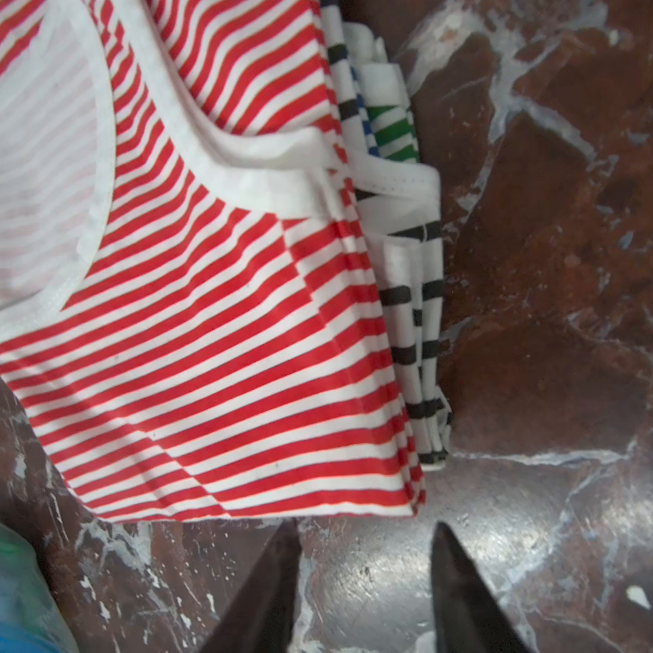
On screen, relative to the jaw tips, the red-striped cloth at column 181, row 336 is higher.
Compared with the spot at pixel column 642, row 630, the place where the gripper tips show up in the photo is higher.
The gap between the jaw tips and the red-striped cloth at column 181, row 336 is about 4.3 in.
